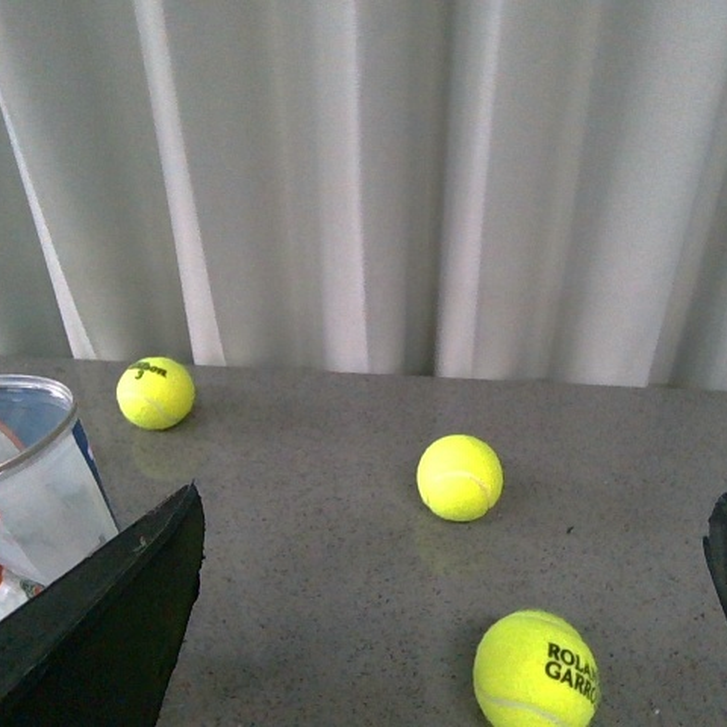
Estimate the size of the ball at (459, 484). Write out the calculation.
Actual size ~ 6.6 cm
Edge pixels: (459, 435), (459, 521)
Size in the image = 521 - 435 = 86 px
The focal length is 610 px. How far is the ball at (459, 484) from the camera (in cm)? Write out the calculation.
Distance from the camera = focal length * actual size / size in the image = 610 * 6.6 / 86 = 46.8 cm
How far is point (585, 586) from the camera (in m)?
0.430
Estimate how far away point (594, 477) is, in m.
0.537
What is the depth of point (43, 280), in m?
0.667
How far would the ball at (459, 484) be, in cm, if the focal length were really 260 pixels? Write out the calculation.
Distance from the camera = focal length * actual size / size in the image = 260 * 6.6 / 86 = 20.0 cm
